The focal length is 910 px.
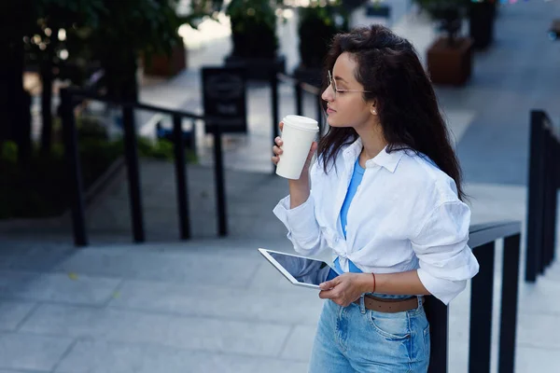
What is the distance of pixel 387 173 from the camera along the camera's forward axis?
2.26m

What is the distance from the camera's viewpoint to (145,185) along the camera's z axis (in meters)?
8.59

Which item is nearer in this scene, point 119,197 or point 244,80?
point 119,197

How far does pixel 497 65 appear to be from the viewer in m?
15.9

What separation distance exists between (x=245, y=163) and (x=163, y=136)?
42.0 inches

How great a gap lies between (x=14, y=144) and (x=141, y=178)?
135 centimetres

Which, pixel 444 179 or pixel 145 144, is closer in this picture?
pixel 444 179

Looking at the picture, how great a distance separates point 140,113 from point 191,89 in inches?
56.2

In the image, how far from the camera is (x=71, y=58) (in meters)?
8.14

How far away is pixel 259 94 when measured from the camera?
14805mm

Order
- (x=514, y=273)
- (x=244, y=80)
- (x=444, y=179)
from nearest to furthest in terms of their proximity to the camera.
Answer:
1. (x=444, y=179)
2. (x=514, y=273)
3. (x=244, y=80)

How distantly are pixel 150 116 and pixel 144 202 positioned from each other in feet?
20.8

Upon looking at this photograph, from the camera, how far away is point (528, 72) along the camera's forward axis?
50.0 ft

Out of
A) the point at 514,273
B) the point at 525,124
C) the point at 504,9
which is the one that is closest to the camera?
the point at 514,273

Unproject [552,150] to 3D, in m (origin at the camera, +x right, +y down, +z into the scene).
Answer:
(1.69, -0.22, 5.62)

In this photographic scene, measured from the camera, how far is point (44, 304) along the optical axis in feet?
14.7

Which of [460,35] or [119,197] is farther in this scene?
[460,35]

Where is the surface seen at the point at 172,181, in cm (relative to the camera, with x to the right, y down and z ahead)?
(-104, -5, 873)

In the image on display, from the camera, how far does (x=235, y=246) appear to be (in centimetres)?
656

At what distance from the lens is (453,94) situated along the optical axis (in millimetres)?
14180

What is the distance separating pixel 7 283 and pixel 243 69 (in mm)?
5942

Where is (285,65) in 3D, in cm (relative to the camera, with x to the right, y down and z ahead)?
(9, -207, 1550)

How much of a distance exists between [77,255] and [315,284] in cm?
319
